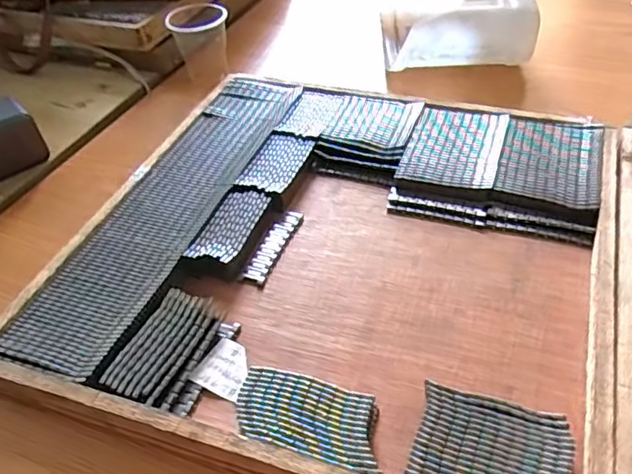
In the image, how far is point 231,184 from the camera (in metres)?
0.49

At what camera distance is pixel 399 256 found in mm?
442

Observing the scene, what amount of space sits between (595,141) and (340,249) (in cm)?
25.0

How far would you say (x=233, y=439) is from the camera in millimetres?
317

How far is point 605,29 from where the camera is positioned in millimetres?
714

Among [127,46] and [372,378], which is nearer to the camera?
[372,378]

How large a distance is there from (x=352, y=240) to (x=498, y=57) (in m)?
0.31

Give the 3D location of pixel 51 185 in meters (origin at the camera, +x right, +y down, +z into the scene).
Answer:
(-0.254, -0.048, 0.559)

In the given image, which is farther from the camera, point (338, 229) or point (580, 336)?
point (338, 229)

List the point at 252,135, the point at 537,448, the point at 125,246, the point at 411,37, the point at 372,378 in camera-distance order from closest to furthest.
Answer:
the point at 537,448 → the point at 372,378 → the point at 125,246 → the point at 252,135 → the point at 411,37

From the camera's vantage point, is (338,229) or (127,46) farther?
(127,46)

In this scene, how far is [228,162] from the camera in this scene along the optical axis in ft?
1.70

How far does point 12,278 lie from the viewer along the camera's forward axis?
19.82 inches

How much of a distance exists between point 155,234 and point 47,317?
0.334 feet

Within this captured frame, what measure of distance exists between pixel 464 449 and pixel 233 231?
0.787 ft

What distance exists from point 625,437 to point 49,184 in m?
0.53

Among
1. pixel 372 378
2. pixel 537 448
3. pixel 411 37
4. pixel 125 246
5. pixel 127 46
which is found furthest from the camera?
pixel 127 46

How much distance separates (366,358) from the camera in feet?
1.23

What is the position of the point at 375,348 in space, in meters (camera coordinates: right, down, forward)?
(0.041, 0.077, 0.381)

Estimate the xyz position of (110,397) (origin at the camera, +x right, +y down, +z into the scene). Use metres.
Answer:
(-0.126, 0.099, 0.345)

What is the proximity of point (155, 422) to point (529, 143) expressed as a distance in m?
0.39

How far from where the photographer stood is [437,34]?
0.61 metres

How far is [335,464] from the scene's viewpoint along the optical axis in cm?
30.0
